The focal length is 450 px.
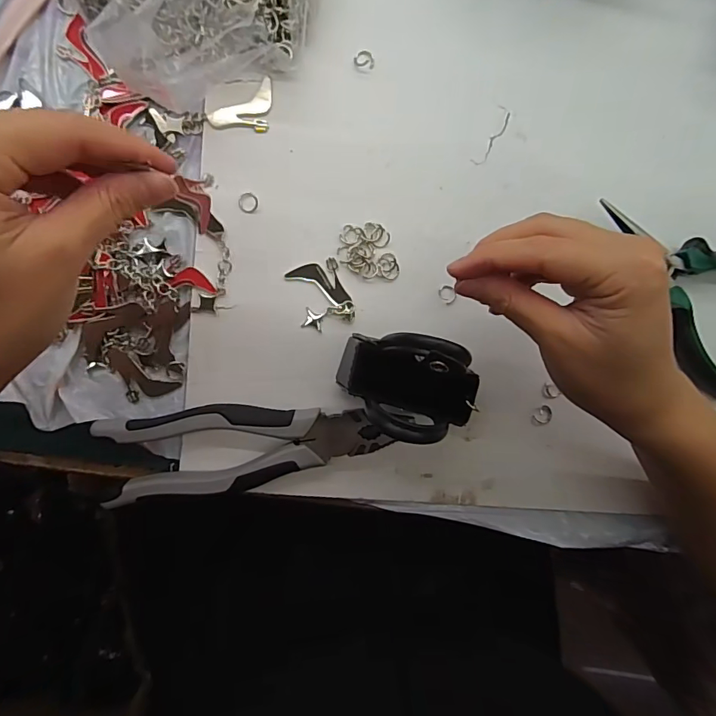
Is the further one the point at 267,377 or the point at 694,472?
the point at 267,377

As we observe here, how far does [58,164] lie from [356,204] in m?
0.18

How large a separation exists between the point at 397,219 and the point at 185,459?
0.21 meters

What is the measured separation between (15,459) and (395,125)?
12.91 inches

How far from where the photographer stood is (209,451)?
0.983 feet

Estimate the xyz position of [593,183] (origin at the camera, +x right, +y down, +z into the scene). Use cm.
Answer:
(15.6, -11.5, 29.8)

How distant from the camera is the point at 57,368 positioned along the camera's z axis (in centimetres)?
28.5

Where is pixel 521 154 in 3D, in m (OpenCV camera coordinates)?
(0.109, -0.135, 0.299)

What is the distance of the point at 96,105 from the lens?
11.14 inches

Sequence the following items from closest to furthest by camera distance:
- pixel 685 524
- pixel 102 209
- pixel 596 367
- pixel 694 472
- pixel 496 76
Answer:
pixel 102 209 → pixel 596 367 → pixel 694 472 → pixel 685 524 → pixel 496 76

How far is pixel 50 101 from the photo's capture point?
0.28m

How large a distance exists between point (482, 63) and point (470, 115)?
0.03 metres

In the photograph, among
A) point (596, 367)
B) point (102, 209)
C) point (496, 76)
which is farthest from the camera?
point (496, 76)

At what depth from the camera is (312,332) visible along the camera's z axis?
0.978 ft

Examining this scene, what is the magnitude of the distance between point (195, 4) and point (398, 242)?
0.611ft

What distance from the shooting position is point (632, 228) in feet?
0.96

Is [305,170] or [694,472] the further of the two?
[305,170]

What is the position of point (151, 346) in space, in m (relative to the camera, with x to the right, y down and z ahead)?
(-0.132, -0.007, 0.289)

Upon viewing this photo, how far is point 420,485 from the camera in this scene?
30.8 centimetres

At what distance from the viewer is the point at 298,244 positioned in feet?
0.97

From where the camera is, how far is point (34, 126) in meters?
0.15

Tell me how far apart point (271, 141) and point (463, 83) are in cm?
13.2
